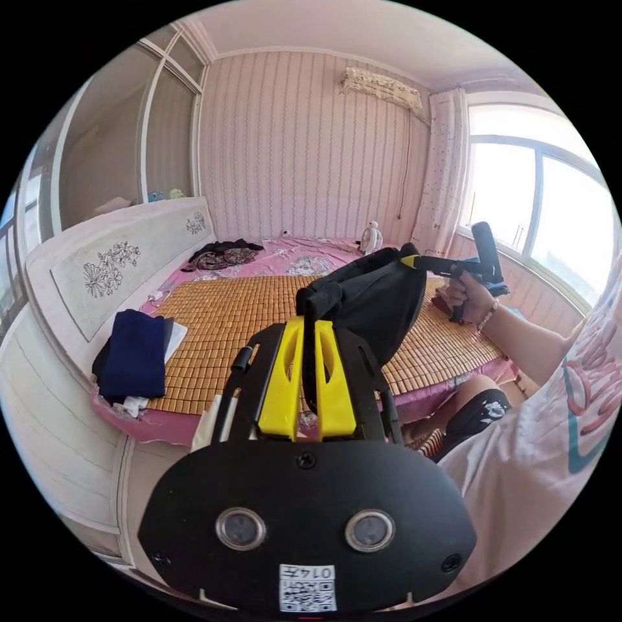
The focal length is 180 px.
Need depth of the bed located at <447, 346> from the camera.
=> ~0.67 m
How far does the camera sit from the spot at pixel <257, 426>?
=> ~0.06 m
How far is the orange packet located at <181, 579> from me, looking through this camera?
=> no orange packet visible
